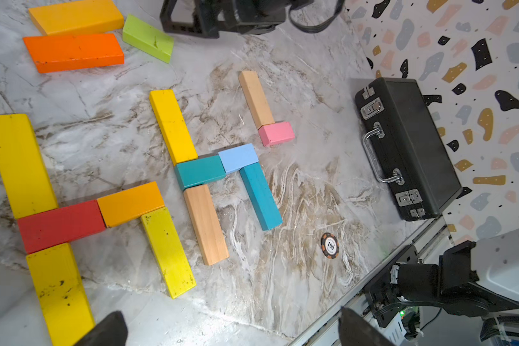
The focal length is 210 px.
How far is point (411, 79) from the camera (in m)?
0.570
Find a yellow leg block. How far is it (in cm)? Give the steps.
Position in the image: (157, 222)
Edges: (156, 257), (182, 247)
Span in the image = √((182 - 156)² + (257 - 247)²) = 28 px
Actual span ≈ 2.9 cm
Distance from the camera = focal length · actual span / span in the image = 210 · 2.9 / 28 = 21.8 cm
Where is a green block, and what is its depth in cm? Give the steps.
Position in the image: (142, 36)
Edges: (142, 50), (154, 27)
Span in the image = √((154 - 142)² + (50 - 27)²) = 26 px
Actual span ≈ 3.4 cm
Distance from the camera = focal length · actual span / span in the image = 210 · 3.4 / 26 = 27.5 cm
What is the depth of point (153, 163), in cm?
26.0
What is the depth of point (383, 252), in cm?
42.7
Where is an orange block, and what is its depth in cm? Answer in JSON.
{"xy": [57, 53], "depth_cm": 22.8}
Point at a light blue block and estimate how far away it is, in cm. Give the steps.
Position in the image: (259, 193)
Edges: (248, 165), (273, 227)
Span in the image = √((273 - 248)² + (227 - 165)²) = 67 px
Actual span ≈ 9.0 cm
Distance from the camera = focal length · actual span / span in the image = 210 · 9.0 / 67 = 28.2 cm
